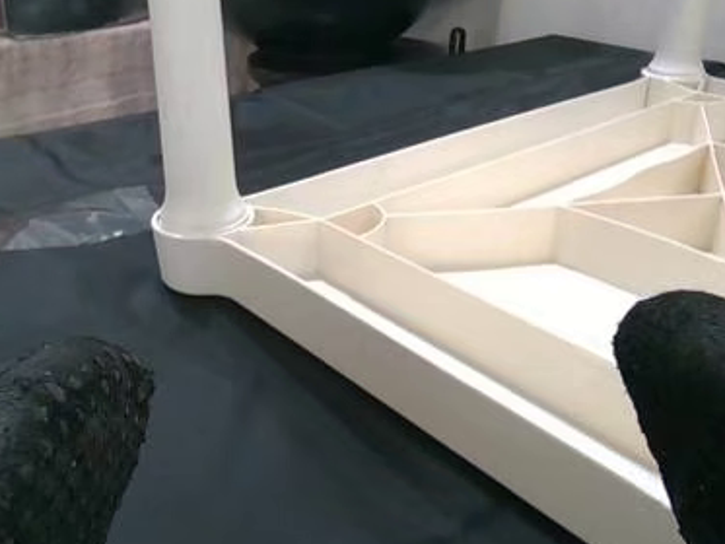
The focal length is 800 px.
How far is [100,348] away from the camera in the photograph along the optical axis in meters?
0.092

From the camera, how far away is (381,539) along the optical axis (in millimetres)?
265

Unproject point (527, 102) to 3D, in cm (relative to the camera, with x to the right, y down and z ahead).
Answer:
(14.7, -15.0, 72.0)

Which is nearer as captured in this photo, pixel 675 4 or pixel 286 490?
pixel 286 490

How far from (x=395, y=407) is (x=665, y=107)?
14.82 inches

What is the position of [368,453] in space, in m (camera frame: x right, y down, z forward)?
(0.003, 0.069, 0.303)

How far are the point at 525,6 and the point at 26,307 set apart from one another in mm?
848

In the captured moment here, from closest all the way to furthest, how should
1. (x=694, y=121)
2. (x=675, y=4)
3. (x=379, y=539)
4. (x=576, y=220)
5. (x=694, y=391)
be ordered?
(x=694, y=391) → (x=379, y=539) → (x=576, y=220) → (x=694, y=121) → (x=675, y=4)

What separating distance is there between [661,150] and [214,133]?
0.340 metres

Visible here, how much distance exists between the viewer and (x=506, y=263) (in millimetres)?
413

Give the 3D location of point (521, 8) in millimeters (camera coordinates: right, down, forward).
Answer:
(210, -345, 1070)

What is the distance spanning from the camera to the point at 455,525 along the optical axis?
0.888ft

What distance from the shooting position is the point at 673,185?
486mm

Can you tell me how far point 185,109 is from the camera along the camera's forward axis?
375mm

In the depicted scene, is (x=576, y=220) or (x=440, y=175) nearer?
(x=576, y=220)

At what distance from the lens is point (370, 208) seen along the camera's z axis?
1.399 ft

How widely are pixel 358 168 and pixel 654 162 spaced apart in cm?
21.8

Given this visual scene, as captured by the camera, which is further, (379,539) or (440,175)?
(440,175)

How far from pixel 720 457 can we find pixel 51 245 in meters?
0.446

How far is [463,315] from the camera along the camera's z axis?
32.7cm

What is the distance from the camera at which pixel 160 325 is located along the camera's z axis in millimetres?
386

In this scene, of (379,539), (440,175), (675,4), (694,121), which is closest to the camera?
(379,539)

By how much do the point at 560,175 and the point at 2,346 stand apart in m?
0.338
